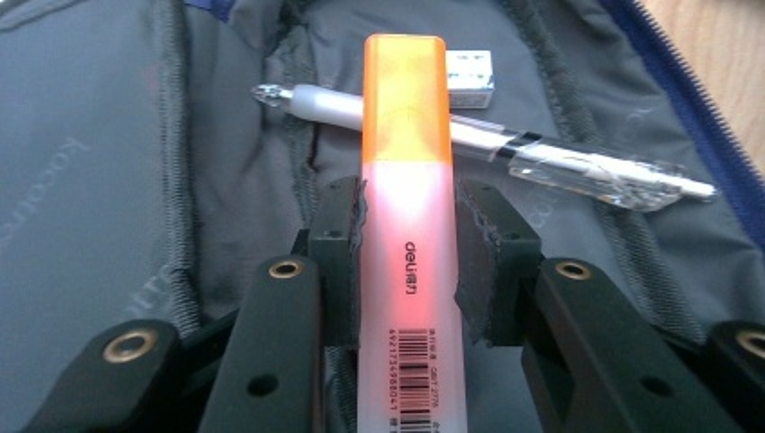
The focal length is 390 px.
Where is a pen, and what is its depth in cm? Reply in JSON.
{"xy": [635, 184], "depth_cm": 11.5}
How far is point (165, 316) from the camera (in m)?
0.088
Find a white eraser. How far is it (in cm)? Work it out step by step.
Location: (468, 64)
Edges: (470, 51), (470, 107)
Size in pixels = 107 − 51 = 56 px
Real size ≈ 1.9 cm
Depth = focal length × real size ÷ size in pixels = 390 × 1.9 ÷ 56 = 13.2 cm
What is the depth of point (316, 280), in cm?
7.0
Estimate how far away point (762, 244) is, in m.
0.107
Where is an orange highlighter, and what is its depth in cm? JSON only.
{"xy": [410, 338], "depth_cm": 8.1}
